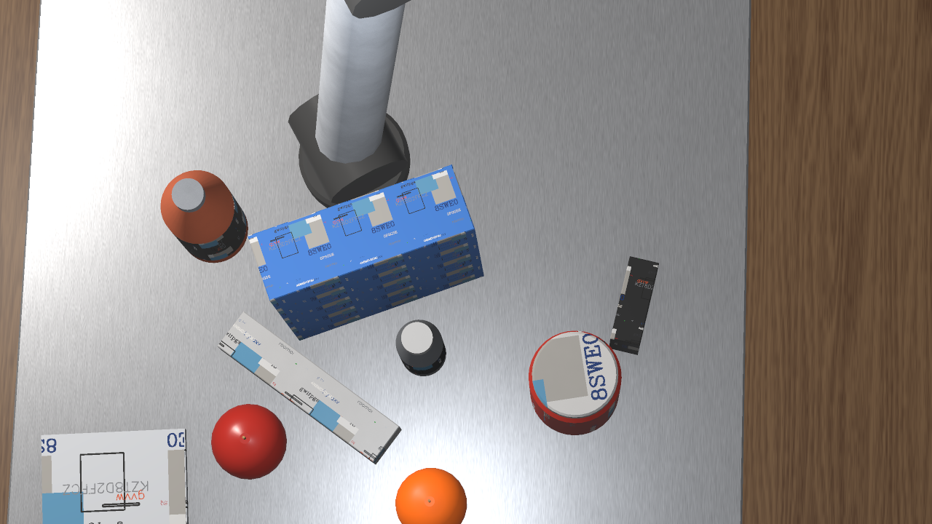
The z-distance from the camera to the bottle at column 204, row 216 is 244 centimeters.
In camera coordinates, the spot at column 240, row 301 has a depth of 259 centimeters.
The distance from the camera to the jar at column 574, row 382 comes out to 242 centimeters.
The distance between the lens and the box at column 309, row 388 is 253 centimeters.
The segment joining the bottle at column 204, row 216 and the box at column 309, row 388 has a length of 21 centimeters.
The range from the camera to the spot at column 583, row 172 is 259 centimeters.
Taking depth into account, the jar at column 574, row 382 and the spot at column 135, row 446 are 45 centimeters apart.
